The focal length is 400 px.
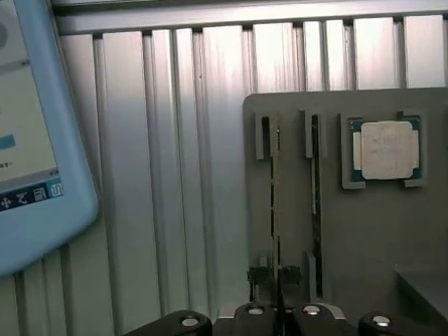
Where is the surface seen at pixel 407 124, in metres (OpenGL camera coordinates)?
(0.137, 0.032, -0.284)

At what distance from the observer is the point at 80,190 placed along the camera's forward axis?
0.961ft

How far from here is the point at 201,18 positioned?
311mm

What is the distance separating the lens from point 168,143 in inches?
12.59

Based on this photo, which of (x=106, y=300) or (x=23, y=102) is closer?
(x=23, y=102)

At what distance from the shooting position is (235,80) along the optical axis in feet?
1.023

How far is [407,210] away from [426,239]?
2.8cm

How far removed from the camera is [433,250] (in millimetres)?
303

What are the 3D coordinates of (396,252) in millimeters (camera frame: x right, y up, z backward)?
(136, -66, -305)

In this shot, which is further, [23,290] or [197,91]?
[23,290]

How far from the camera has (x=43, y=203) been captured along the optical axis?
295 mm

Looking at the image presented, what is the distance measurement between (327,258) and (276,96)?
0.437 feet

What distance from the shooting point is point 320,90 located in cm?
30.7

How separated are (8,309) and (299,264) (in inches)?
9.51

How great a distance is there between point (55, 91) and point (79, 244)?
4.89 inches

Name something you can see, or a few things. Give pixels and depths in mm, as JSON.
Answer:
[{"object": "ram", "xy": [276, 204], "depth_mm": 309}, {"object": "grey parts tray", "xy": [384, 244], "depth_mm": 305}, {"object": "silver processor chip", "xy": [384, 149], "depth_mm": 287}]

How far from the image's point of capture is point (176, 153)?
32.0 cm
